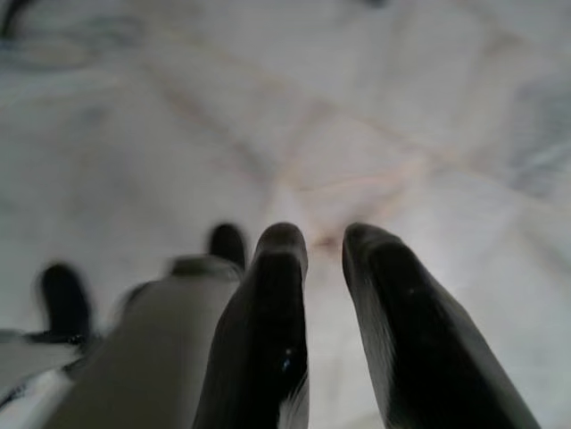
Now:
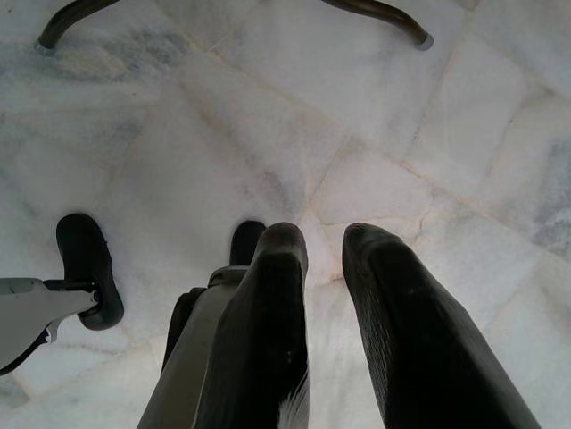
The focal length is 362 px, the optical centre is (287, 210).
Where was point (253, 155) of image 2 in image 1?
[222, 127]
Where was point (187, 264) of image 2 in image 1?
[167, 244]
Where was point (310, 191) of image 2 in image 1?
[282, 158]
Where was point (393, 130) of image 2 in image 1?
[359, 89]
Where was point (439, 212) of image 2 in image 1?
[414, 167]
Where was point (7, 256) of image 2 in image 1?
out of view
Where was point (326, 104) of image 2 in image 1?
[289, 70]
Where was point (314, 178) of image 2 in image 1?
[285, 145]
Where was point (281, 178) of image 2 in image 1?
[252, 148]
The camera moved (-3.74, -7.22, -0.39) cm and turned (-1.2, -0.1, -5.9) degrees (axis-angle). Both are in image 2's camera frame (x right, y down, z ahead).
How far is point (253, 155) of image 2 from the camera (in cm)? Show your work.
In image 1: (222, 127)
Lens distortion: small
With the camera's turn undone = (222, 127) rotated by (1.2, 0.1, 5.9) degrees = (232, 113)
Parallax in y = 113 - 155 = -42 px
Pixels from centre = 113 - 210 = -97 px
Depth = (focal length · move down - pixels from centre · move ahead) / parallax = (362 · (-7.22) - (-97) · (-0.39)) / (-42) = (-2613.64 - 37.83) / (-42) = -2651.47 / (-42) = 63.1 cm
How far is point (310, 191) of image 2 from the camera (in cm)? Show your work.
In image 1: (282, 158)
Lens distortion: small
With the camera's turn undone = (282, 158) rotated by (1.2, 0.1, 5.9) degrees = (288, 150)
Parallax in y = 150 - 191 = -41 px
Pixels from centre = 150 - 210 = -60 px
Depth = (focal length · move down - pixels from centre · move ahead) / parallax = (362 · (-7.22) - (-60) · (-0.39)) / (-41) = (-2613.64 - 23.4) / (-41) = -2637.04 / (-41) = 64.3 cm
